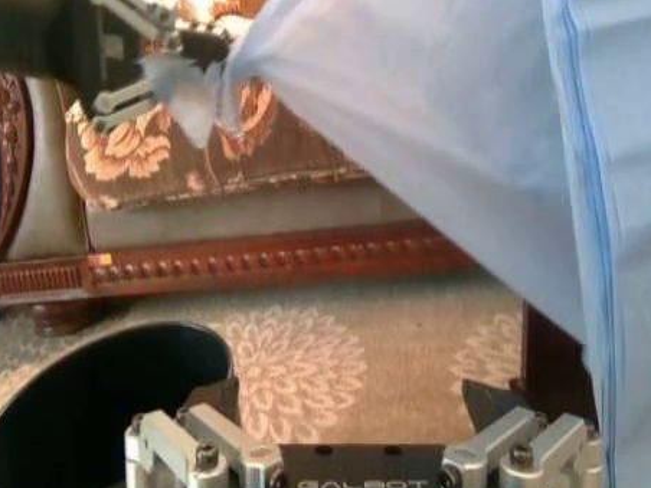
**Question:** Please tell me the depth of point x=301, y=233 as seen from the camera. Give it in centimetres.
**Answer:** I'd estimate 102.4 cm.

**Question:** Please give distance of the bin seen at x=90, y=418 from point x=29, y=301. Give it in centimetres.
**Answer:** Looks like 72.6 cm.

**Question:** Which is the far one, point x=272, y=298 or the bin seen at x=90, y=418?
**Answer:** It would be point x=272, y=298.

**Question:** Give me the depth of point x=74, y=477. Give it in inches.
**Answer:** Close to 19.3 in.

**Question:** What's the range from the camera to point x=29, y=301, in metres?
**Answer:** About 1.086 m.

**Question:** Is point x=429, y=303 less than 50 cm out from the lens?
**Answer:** No

